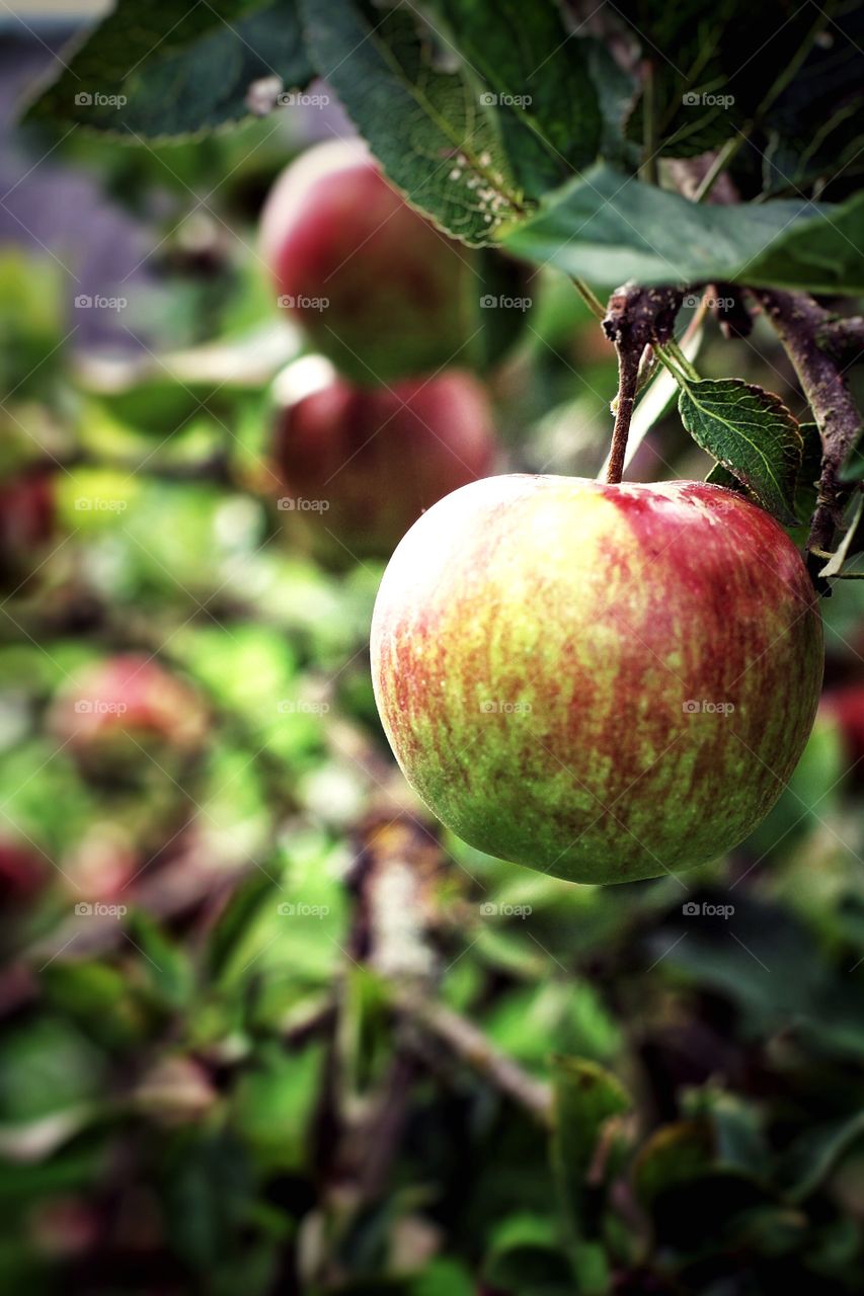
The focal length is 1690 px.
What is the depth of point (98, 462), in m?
0.662
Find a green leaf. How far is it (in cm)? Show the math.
Location: (747, 437)
Edge pixels: (684, 376), (795, 519)
Apparent size = sqrt((795 - 684)^2 + (519 - 376)^2) = 181 px
True size: about 2.9 cm
Distance from the camera = focal length * true size / apparent size = 1690 * 2.9 / 181 = 27.1 cm
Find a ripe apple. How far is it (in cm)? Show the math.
Location: (597, 670)
Edge pixels: (371, 647), (814, 694)
Apparent size = sqrt((814 - 371)^2 + (694 - 647)^2) = 445 px
True size: about 7.0 cm
Distance from the camera = focal length * true size / apparent size = 1690 * 7.0 / 445 = 26.6 cm
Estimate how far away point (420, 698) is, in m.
0.272
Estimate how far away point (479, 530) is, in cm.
27.1
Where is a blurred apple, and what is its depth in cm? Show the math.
Location: (368, 267)
Edge pixels: (287, 169), (445, 363)
Apparent size = sqrt((445 - 287)^2 + (363 - 169)^2) = 250 px
True size: about 7.4 cm
Distance from the camera = focal length * true size / apparent size = 1690 * 7.4 / 250 = 50.0 cm
